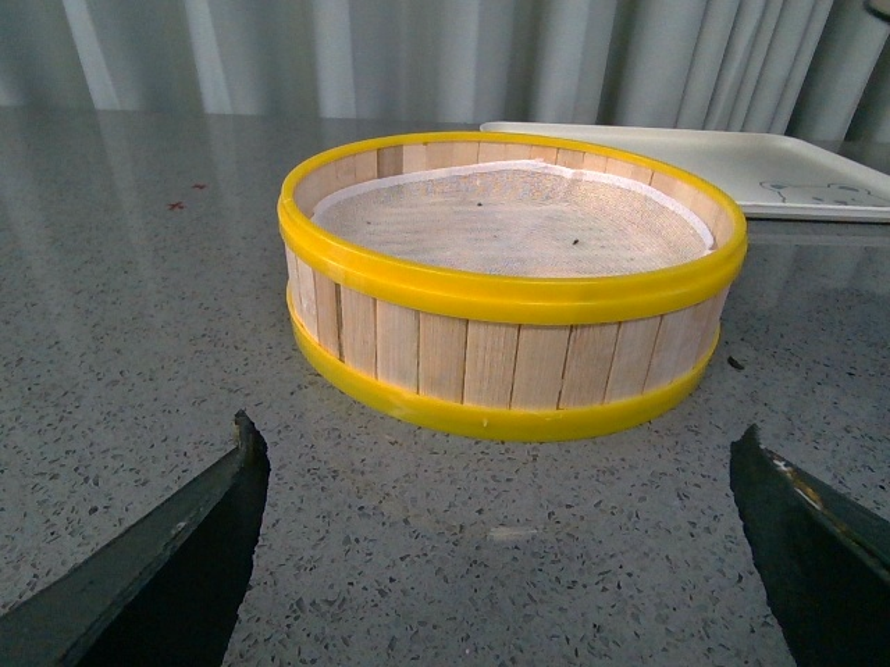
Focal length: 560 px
Prompt: Please say distance from gripper finger tip until the steamer basket at (477, 355). In mm, please. Reply in plain English.
Response: Right now, the steamer basket at (477, 355) is 94 mm from the gripper tips.

